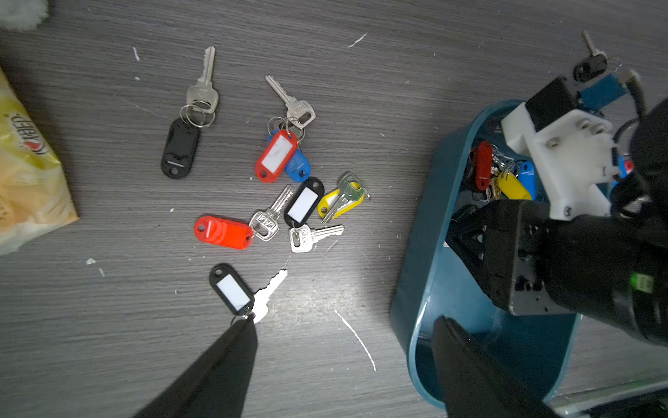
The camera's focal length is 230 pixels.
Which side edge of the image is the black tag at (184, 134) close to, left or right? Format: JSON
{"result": "left"}
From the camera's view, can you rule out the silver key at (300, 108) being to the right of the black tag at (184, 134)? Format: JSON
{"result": "no"}
